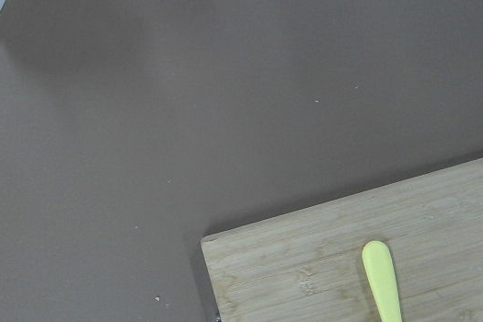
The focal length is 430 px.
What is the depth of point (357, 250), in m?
0.33
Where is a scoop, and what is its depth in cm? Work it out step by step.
Position in the image: (377, 258)
Opposite edges: (376, 304), (398, 298)
Span in the image = √((398 − 376)² + (304 − 298)²) = 23 px
Real span ≈ 1.7 cm
Distance = focal length × real span ÷ span in the image = 430 × 1.7 ÷ 23 = 31.8 cm
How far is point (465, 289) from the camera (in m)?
0.33
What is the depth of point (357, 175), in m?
0.35
